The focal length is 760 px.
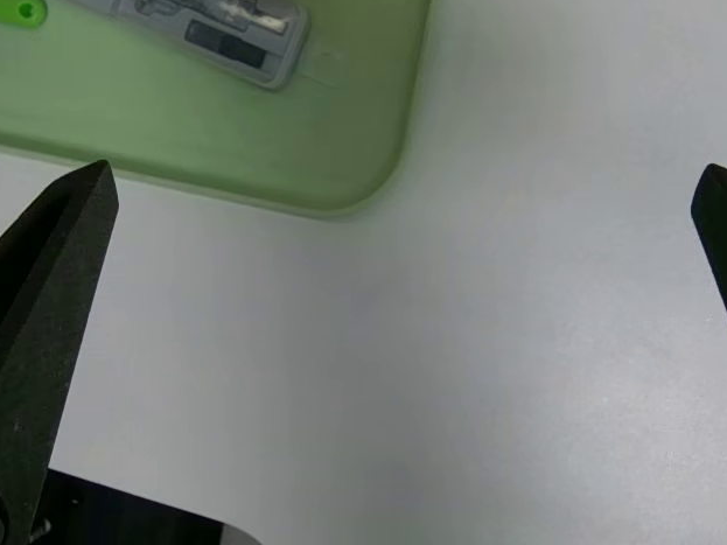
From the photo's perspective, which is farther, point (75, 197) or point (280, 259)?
point (280, 259)

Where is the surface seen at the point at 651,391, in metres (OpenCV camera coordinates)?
(0.109, 0.045, 0.294)

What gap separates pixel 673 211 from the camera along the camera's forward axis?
28.4 cm

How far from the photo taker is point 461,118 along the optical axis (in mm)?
294

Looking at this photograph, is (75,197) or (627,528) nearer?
(75,197)

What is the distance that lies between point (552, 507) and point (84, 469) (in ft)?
0.67

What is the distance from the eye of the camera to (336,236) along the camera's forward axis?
30.9cm

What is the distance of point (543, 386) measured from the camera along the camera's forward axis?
302 millimetres

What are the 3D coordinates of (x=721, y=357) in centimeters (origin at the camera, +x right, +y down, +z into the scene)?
(13.3, 3.1, 28.8)

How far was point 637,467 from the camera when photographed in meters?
0.30

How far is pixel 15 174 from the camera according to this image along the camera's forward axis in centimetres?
33.3

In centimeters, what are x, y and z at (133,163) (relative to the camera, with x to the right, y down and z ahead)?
(-9.9, -4.7, 32.0)

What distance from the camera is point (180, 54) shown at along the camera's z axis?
0.31 metres

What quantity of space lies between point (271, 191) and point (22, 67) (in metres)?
0.13

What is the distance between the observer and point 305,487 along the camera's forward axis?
12.85 inches

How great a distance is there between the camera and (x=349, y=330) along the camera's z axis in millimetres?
314

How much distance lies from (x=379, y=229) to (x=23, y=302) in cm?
22.0

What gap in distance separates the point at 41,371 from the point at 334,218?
218 millimetres

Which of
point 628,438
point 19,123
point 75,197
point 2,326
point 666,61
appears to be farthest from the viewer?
point 19,123

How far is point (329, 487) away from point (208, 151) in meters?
0.15

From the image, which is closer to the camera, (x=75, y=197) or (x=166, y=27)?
(x=75, y=197)

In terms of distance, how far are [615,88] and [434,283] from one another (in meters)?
0.10

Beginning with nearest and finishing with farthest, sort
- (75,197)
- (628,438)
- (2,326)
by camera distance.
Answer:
(2,326) → (75,197) → (628,438)
